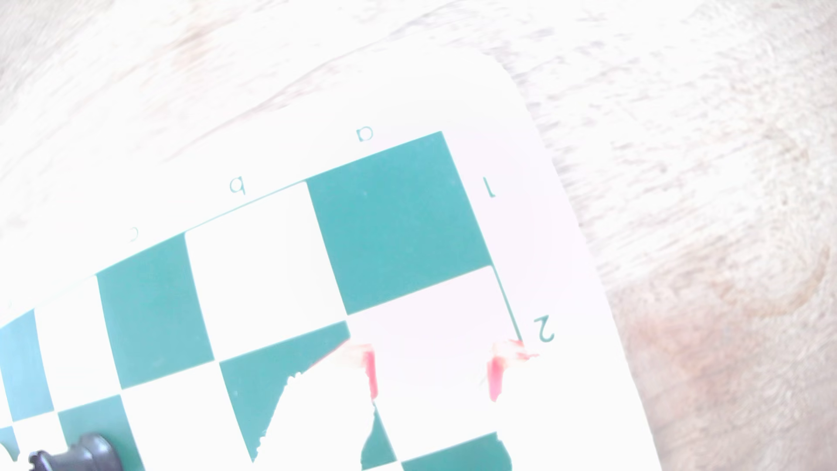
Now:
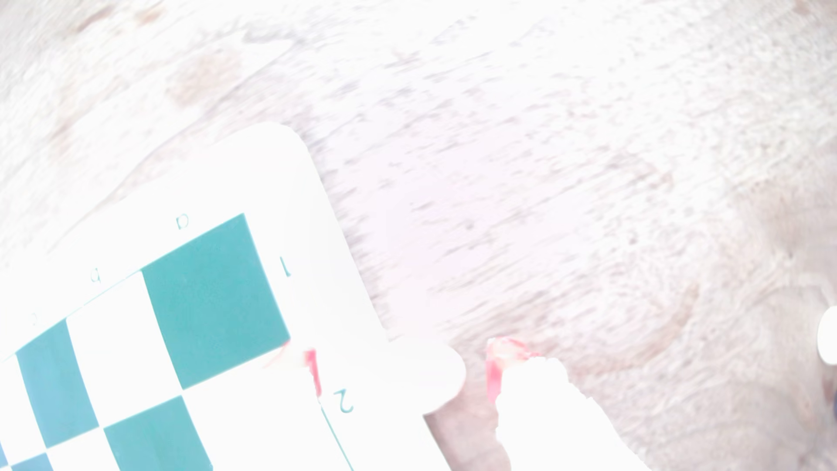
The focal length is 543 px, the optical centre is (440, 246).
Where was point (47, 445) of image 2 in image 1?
[124, 385]
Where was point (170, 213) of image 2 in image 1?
[348, 124]
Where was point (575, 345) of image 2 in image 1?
[746, 287]
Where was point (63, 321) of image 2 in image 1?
[180, 235]
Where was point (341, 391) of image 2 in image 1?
[543, 318]
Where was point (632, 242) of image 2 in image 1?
[784, 203]
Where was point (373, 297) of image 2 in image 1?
[580, 225]
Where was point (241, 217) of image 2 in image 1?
[438, 135]
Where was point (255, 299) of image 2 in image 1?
[451, 219]
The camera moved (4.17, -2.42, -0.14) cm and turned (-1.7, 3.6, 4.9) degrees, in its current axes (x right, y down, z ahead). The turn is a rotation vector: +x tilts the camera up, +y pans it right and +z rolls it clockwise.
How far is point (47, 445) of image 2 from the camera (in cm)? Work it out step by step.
Match in image 1: (124, 385)
Lens distortion: too large to triangulate
Depth: about 12.1 cm
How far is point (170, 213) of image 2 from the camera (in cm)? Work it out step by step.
Match in image 1: (348, 124)
Lens distortion: too large to triangulate
Depth: about 13.7 cm
